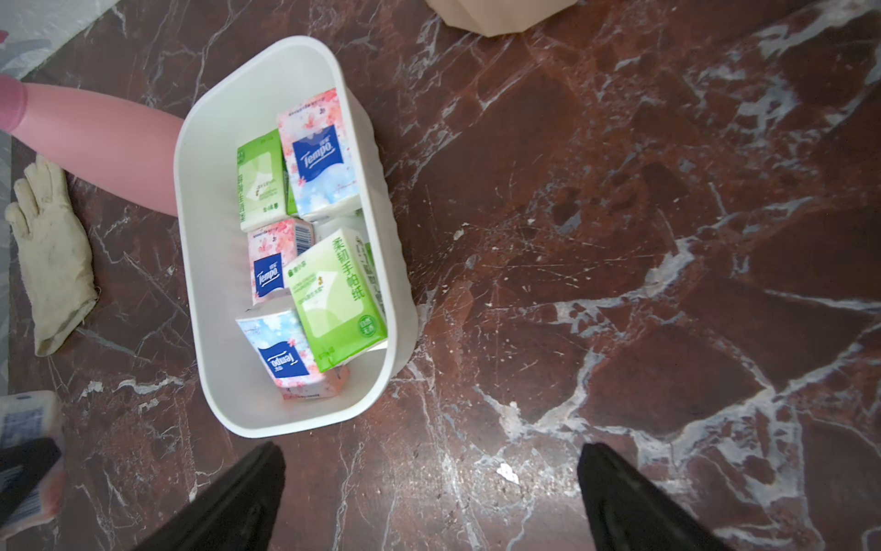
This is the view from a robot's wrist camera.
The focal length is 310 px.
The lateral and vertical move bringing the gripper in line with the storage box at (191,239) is 0.190 m to the left and 0.003 m up.
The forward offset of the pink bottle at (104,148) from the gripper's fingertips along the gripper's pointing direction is 0.180 m.
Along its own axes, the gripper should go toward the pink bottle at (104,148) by 0.244 m to the left and 0.065 m up.
